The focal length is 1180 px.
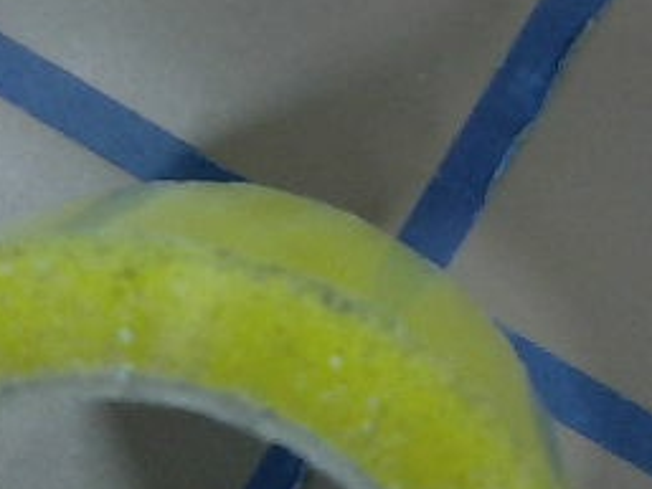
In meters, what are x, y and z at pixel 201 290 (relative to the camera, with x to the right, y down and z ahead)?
(-0.013, 0.005, 0.127)

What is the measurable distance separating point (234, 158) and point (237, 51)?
0.018 metres

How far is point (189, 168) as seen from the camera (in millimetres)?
199

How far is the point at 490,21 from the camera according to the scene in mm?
183

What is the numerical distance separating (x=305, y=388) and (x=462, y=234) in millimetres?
72

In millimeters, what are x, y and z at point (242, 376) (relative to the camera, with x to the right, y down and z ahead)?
(-9, 14, 128)

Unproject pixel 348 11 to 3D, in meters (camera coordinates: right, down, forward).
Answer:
(0.004, -0.037, 0.187)

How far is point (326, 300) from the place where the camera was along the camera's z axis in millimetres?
127

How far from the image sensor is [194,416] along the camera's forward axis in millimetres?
210

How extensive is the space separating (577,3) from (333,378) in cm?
8.3

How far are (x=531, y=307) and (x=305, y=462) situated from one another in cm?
4.9

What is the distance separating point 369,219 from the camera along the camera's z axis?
0.195 m

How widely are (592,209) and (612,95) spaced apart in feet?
0.062

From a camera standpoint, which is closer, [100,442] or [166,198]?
[166,198]

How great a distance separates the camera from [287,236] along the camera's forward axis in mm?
180

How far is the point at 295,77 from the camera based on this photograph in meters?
0.192

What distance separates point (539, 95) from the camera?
0.606ft

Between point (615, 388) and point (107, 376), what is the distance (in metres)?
0.096

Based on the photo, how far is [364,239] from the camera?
0.188m

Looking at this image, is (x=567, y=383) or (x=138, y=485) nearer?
(x=567, y=383)
